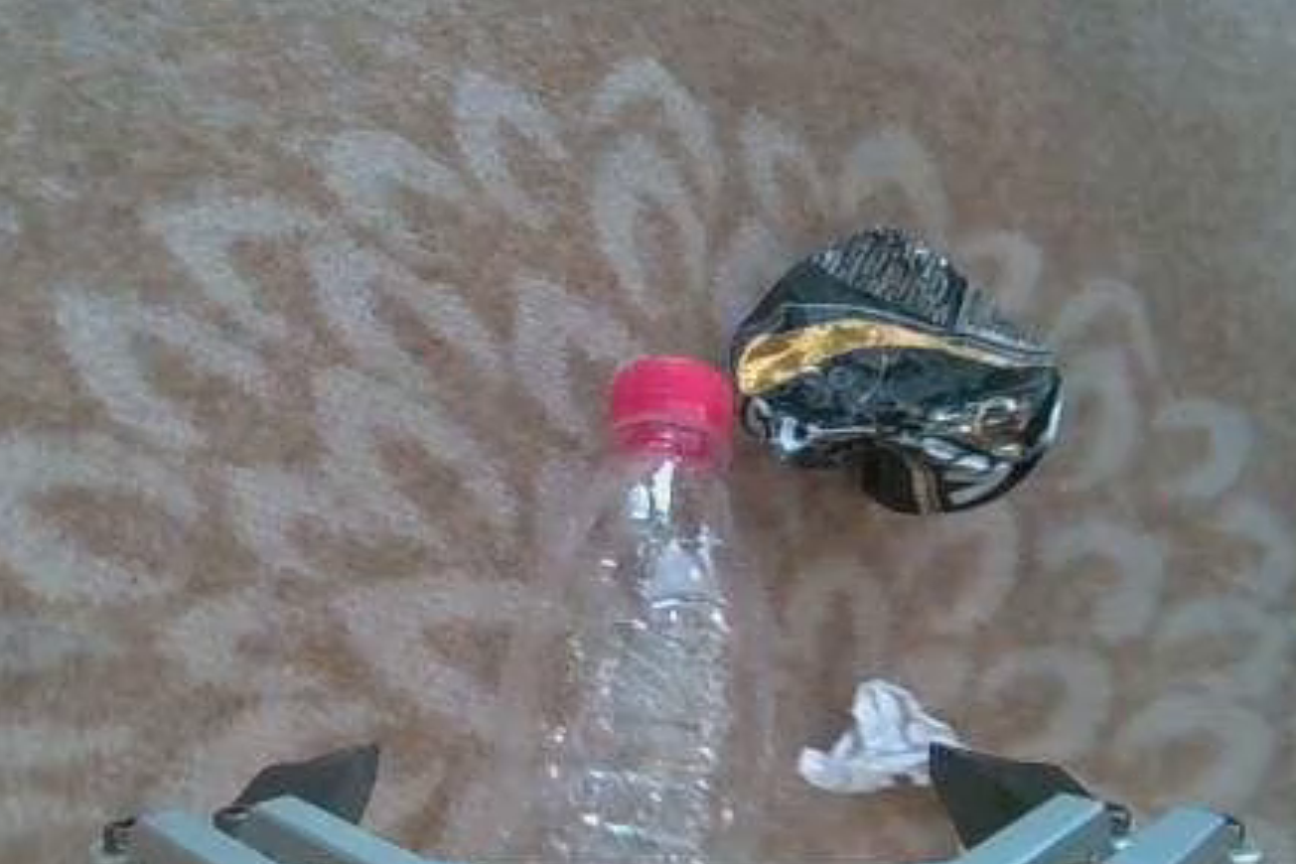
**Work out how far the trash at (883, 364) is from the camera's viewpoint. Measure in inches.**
13.4

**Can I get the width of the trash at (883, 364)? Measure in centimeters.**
9.2

